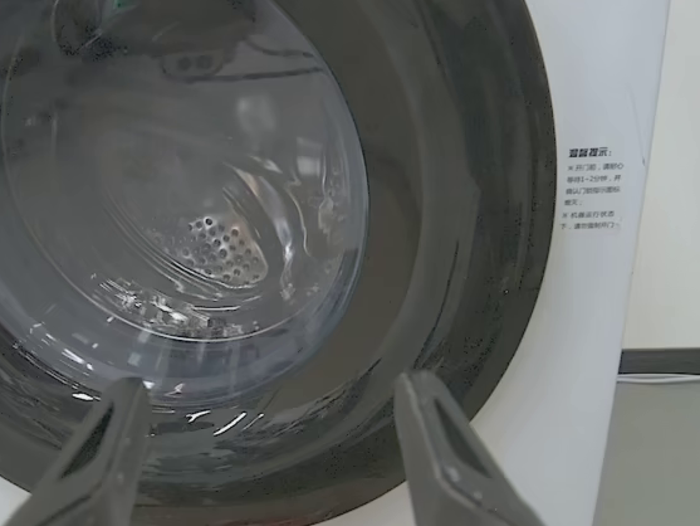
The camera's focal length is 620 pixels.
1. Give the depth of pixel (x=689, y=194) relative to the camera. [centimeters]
Around 94.8 cm.
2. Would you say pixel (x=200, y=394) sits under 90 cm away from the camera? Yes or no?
Yes.
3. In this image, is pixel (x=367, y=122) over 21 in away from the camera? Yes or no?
No.
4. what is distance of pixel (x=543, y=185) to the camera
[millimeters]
Around 334 mm.
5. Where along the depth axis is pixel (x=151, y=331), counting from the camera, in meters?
Around 0.434 m.
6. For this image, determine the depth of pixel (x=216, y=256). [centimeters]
Around 42.4 cm.
